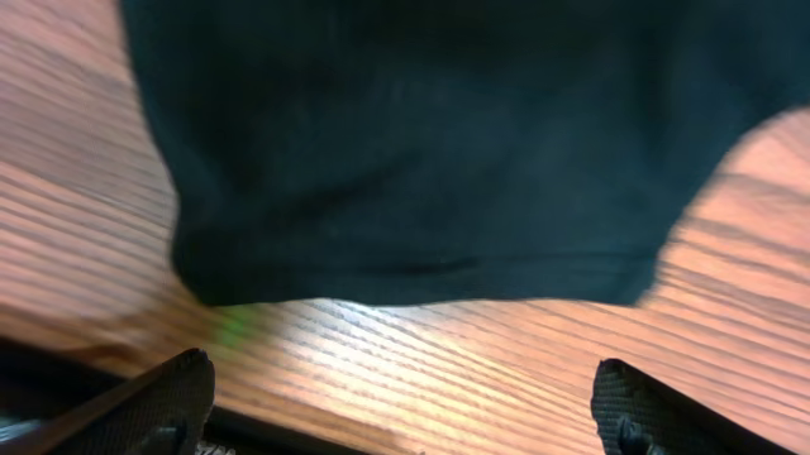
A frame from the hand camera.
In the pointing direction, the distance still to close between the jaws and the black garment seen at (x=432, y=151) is 4.4 cm.
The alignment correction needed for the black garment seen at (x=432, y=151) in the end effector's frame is 0.8 cm to the right and 4.0 cm up.
